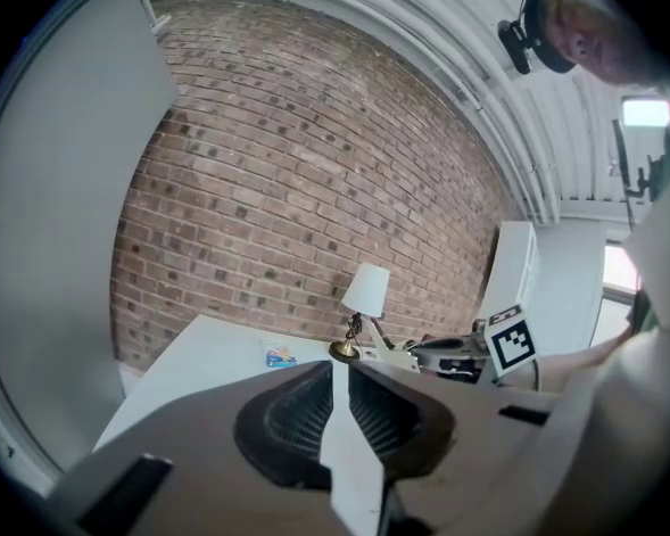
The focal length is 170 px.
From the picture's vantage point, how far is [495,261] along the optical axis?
1073 mm

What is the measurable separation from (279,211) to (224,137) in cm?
35.9

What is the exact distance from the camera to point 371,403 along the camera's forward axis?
7.6 cm

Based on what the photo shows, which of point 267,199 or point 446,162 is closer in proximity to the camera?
point 267,199

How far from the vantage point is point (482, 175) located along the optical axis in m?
1.01

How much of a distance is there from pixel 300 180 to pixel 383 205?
14.85 inches

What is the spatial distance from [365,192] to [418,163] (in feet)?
1.27

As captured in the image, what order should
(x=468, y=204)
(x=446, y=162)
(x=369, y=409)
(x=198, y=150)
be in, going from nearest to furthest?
(x=369, y=409) < (x=198, y=150) < (x=446, y=162) < (x=468, y=204)

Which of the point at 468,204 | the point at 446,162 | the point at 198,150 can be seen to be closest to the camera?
the point at 198,150

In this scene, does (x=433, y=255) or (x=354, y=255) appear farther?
(x=433, y=255)

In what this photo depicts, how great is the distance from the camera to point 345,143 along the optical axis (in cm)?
63.1

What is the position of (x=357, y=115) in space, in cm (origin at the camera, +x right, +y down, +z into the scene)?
(10.1, -69.4, 62.5)

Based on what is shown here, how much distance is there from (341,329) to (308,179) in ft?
2.14

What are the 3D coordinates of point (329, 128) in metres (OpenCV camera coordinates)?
(-0.025, -0.582, 0.597)

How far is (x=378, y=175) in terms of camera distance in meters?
0.70

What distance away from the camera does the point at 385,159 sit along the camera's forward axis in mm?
704

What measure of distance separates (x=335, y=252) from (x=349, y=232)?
10.3 cm

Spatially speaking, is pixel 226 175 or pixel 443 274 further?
pixel 443 274

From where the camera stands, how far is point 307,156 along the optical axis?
1.945 feet

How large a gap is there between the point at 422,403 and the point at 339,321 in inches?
28.29

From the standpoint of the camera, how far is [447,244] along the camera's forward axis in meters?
0.93

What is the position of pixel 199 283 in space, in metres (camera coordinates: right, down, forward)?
(-0.492, 0.056, 0.526)

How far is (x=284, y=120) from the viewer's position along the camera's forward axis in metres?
0.54
